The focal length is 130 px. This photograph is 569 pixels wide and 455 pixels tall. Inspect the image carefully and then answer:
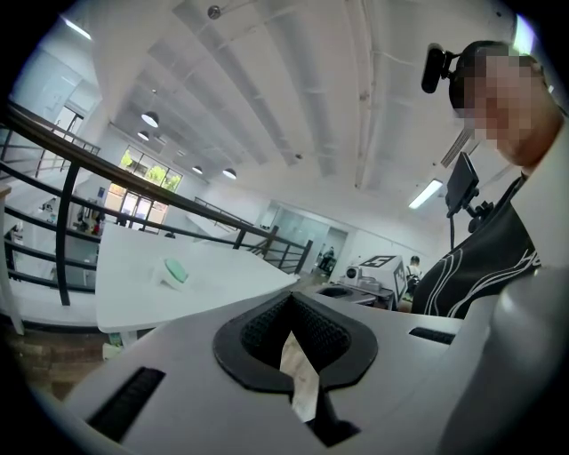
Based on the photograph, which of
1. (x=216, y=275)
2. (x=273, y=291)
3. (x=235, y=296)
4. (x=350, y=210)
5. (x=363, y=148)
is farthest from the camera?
(x=350, y=210)

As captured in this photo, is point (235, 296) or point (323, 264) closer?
point (235, 296)

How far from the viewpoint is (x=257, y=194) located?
548.1cm

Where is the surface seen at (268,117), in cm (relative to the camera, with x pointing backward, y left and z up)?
(-308.0, 54.0, 303.3)

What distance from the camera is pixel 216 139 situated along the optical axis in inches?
172.84

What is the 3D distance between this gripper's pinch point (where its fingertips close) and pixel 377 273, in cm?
15.6

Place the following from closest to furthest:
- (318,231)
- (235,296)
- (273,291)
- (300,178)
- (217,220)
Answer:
(235,296) → (273,291) → (217,220) → (300,178) → (318,231)

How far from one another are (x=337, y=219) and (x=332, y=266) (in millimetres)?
2276

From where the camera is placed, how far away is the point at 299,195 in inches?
185.91

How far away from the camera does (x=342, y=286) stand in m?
0.21

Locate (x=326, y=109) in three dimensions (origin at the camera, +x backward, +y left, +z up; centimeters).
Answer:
(-219.2, -78.6, 243.7)

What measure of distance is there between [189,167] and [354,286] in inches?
312.51

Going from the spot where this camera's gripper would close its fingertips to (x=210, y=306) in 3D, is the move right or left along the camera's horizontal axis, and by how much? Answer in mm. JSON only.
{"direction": "left", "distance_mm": 262}

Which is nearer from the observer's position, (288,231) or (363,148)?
(363,148)

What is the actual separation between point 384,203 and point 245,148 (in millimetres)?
5205

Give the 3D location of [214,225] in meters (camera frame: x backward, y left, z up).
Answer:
(-5.749, 3.403, 0.108)

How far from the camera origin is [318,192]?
4.50 m

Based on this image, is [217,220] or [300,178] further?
[300,178]

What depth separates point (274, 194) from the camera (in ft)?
16.61

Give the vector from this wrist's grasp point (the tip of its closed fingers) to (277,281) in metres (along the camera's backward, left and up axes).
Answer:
(-0.815, 0.085, -0.333)

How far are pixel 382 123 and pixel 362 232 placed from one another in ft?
9.40

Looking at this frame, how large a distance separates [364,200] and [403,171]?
58.70 inches

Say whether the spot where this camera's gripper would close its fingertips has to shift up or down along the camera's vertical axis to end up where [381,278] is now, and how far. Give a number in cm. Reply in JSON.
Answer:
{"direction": "down", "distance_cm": 2.6}

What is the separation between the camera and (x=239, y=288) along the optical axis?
0.59m

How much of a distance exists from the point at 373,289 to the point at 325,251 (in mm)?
5712

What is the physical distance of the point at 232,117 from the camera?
3.39 m

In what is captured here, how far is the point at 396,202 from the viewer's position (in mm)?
3565
